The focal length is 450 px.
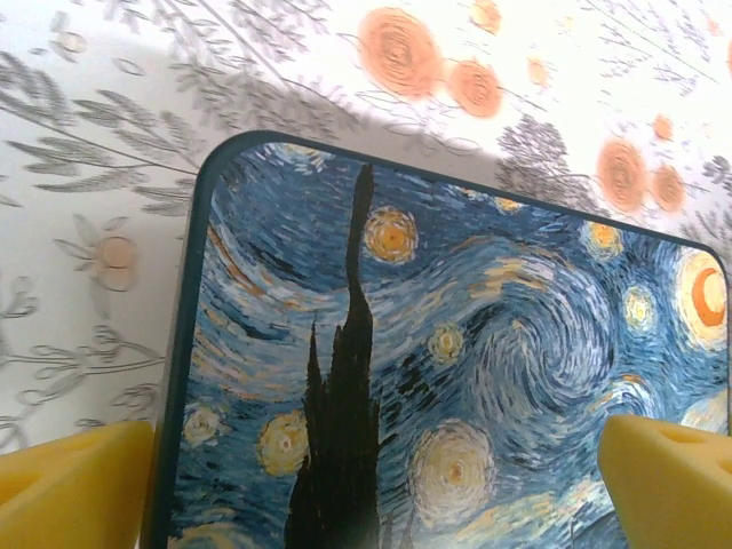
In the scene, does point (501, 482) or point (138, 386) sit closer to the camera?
point (501, 482)

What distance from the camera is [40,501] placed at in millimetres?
63

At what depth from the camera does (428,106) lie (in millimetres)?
196

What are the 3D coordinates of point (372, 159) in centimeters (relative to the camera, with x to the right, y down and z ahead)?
(0.0, -2.5, 9.5)

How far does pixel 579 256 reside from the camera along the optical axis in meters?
0.122

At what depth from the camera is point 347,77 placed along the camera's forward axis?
18.0 cm

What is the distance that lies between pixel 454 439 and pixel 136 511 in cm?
6.7

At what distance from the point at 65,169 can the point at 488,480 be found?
0.149m

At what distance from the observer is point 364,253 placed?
0.093 meters

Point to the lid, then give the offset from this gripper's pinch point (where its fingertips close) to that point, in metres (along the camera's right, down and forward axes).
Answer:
[458, 343], offset (0.018, -0.019, 0.008)

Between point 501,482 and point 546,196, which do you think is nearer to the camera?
point 501,482

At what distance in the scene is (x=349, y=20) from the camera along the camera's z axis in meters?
0.182

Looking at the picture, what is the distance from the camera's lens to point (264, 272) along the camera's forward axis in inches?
3.35

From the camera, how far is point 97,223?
138 mm

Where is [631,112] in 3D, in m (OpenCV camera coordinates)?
(0.153, -0.095, 0.258)

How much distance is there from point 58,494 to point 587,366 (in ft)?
0.390

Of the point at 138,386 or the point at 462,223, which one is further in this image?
the point at 138,386

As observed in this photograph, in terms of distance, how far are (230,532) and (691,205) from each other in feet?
1.032
